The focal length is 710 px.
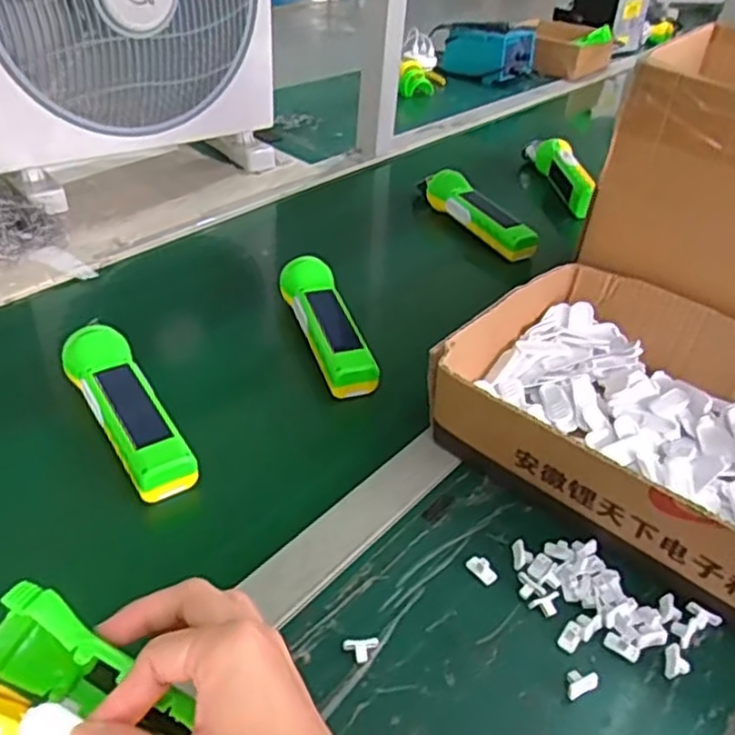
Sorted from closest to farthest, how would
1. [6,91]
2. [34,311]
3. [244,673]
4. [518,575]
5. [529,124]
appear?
[244,673] < [518,575] < [6,91] < [34,311] < [529,124]

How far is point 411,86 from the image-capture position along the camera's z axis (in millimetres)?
1285

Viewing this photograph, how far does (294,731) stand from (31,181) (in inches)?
29.99

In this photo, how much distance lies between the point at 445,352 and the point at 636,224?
0.242 metres

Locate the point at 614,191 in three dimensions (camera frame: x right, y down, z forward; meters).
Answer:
(0.215, -0.153, 0.617)

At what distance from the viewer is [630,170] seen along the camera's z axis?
0.595 metres

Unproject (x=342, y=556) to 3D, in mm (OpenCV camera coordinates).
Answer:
(-16, 124, 469)

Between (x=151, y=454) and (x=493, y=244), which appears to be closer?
(x=151, y=454)

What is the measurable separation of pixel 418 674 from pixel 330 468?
70.7cm

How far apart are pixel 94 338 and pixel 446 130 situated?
0.801 metres

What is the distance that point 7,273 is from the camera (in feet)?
2.340

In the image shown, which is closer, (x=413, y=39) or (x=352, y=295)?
(x=352, y=295)

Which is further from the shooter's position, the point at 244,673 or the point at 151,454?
the point at 151,454

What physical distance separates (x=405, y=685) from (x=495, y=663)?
0.184 ft

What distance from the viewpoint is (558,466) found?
1.556 ft

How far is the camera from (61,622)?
313mm

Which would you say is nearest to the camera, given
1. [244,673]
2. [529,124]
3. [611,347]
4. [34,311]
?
[244,673]

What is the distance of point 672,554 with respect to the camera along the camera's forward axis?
450mm

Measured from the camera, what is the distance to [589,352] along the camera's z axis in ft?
2.047

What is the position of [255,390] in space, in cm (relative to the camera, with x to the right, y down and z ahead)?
(-17.4, 3.5, 110.3)

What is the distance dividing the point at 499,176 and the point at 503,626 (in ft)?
3.794

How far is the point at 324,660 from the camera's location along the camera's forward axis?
41.1 centimetres

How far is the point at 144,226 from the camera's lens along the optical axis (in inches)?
31.97
